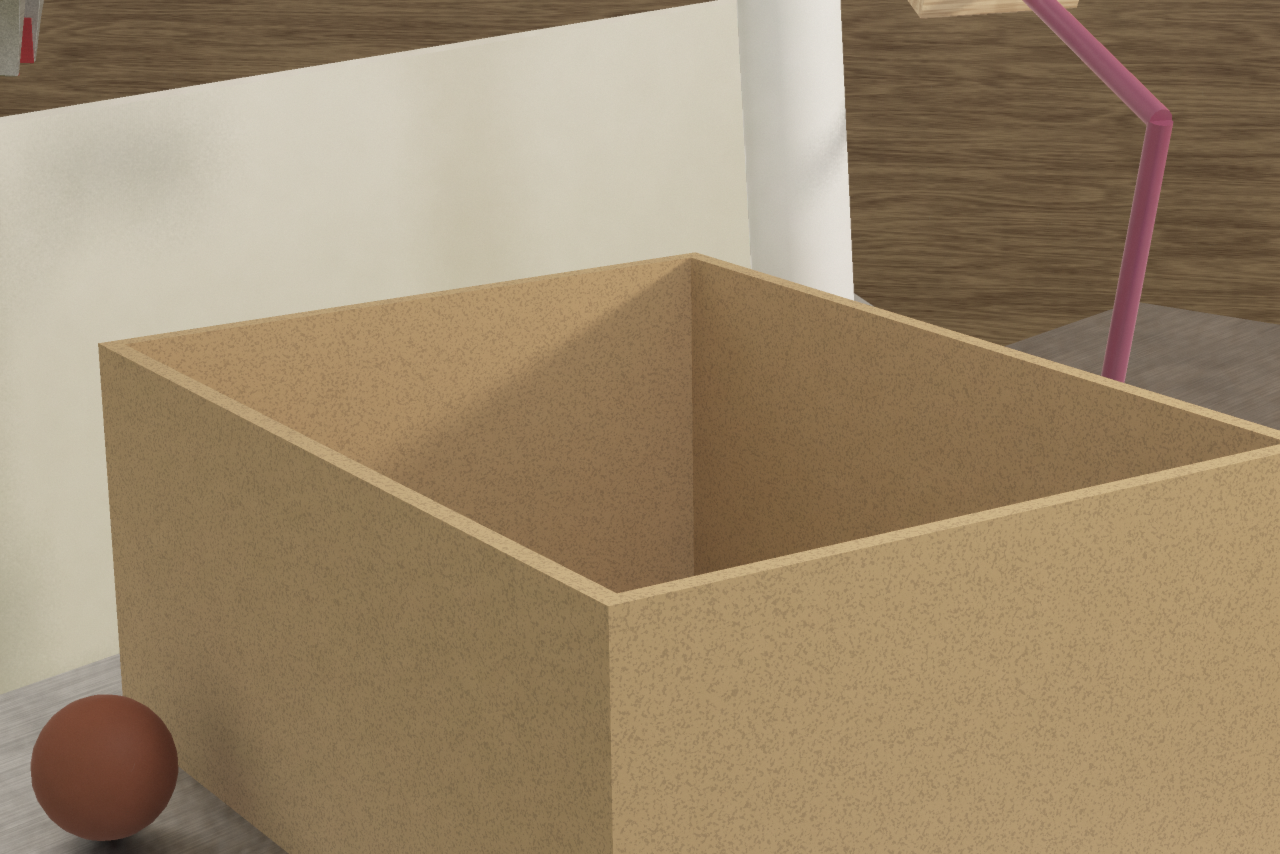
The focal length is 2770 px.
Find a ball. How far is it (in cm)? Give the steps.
Location: (104, 767)
Edge pixels: (43, 808), (165, 727)
Apparent size = √((165 - 43)² + (808 - 727)²) = 146 px
Real size ≈ 5.5 cm
Depth = focal length · real size / apparent size = 2770 · 5.5 / 146 = 104.3 cm
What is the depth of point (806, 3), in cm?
133.7
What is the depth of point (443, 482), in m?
1.252
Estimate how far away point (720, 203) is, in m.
2.089
